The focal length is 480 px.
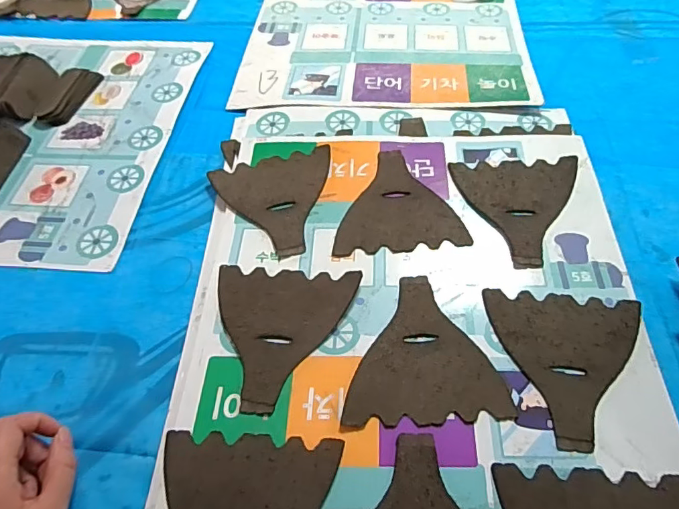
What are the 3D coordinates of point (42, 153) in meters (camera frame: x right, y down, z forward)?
(-0.340, -0.117, 0.582)

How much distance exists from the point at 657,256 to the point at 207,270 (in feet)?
1.410

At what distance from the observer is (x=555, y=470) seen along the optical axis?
34.0 centimetres

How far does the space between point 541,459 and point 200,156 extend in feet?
1.506

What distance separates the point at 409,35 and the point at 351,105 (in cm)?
17.4

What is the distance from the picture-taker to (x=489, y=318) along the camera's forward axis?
16.25 inches

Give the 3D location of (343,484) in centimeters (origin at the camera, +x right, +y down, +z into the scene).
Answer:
(0.3, 16.5, 34.9)

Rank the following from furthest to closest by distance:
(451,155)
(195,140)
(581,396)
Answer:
(195,140) > (451,155) > (581,396)

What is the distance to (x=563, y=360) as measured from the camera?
1.268ft

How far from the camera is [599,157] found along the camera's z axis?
0.514 metres

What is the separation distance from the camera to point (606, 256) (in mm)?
439

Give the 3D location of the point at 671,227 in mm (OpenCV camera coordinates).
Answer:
(330, -27, 460)

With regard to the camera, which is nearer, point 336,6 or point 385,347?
point 385,347

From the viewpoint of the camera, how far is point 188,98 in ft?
2.043

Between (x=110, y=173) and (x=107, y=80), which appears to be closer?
(x=110, y=173)

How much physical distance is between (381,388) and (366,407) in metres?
0.019

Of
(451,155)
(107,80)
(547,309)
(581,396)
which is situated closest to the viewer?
(581,396)

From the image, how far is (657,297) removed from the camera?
1.369 feet

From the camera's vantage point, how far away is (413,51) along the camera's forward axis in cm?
64.7

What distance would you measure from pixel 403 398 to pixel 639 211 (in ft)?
1.025

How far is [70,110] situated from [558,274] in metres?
0.597

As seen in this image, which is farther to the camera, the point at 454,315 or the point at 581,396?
the point at 454,315

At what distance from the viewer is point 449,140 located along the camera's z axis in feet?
1.766
